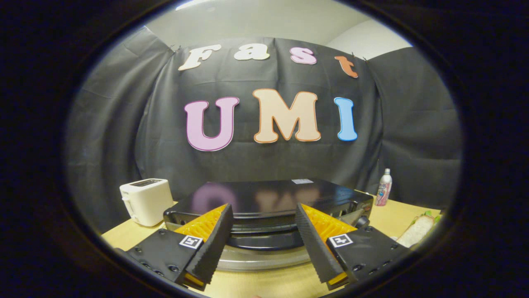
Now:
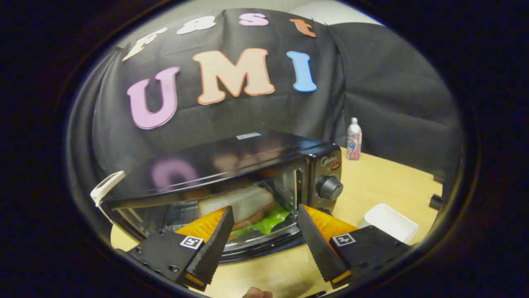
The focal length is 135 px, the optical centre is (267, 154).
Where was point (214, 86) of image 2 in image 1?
[270, 127]
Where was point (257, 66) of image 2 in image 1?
[308, 112]
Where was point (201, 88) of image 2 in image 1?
[258, 126]
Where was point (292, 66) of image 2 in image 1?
[337, 113]
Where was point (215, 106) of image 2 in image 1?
[267, 145]
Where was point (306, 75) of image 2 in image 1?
[349, 123]
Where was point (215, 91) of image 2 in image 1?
[270, 131]
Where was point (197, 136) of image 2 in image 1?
[246, 169]
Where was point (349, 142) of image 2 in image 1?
[380, 191]
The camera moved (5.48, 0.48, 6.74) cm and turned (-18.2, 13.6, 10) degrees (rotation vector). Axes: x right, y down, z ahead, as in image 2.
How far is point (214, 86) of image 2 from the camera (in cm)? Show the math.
In image 1: (270, 127)
Lens distortion: too large to triangulate
Depth ≈ 49.2 cm
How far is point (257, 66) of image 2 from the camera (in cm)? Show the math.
In image 1: (308, 112)
Lens distortion: too large to triangulate
Depth ≈ 52.2 cm
